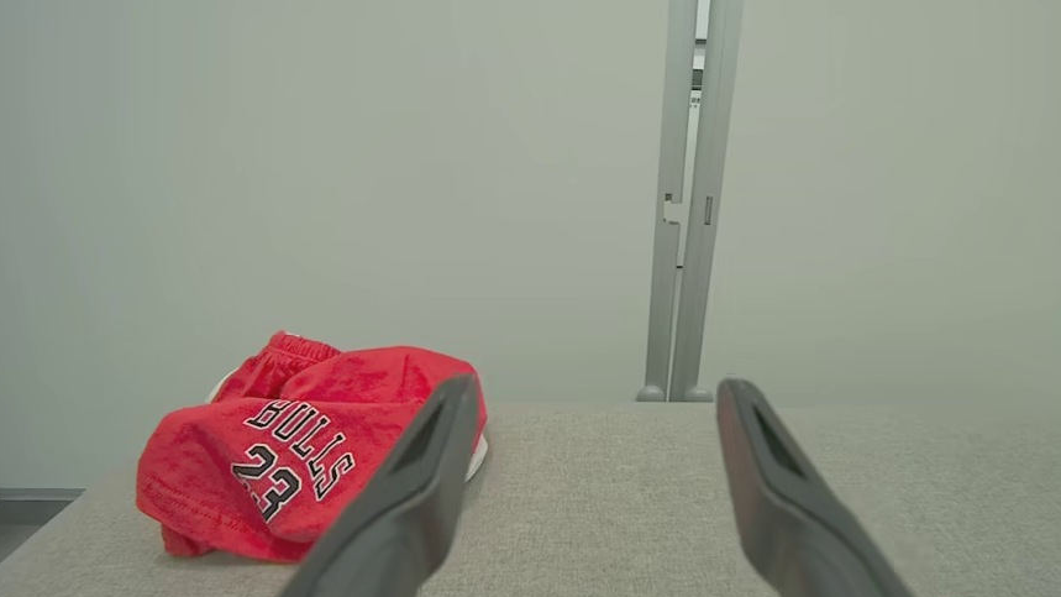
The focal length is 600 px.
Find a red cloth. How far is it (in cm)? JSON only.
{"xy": [262, 460], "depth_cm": 31.6}
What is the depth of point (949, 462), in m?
0.428
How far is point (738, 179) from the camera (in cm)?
75.3
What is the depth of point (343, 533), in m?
0.072
